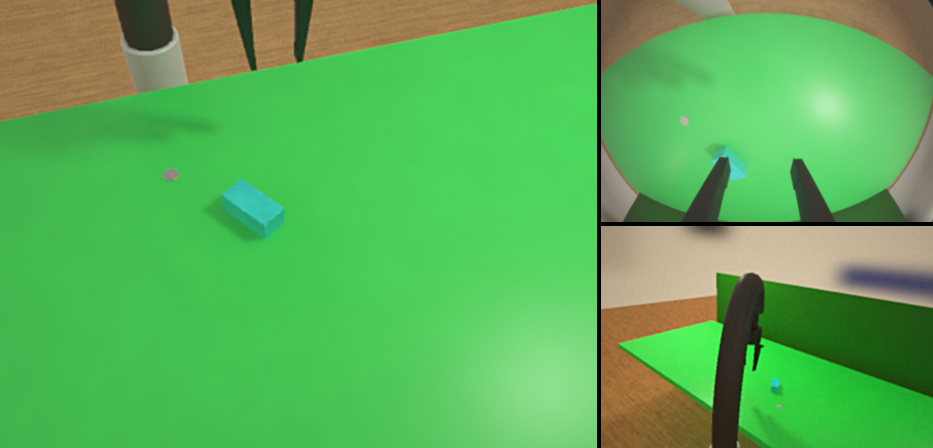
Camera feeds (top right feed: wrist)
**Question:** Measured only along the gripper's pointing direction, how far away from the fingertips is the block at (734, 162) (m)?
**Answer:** 0.103 metres along the approach axis.

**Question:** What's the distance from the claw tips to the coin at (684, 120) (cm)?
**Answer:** Close to 19.6 centimetres.

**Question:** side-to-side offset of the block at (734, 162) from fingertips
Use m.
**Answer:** Around 0.053 metres to the left.

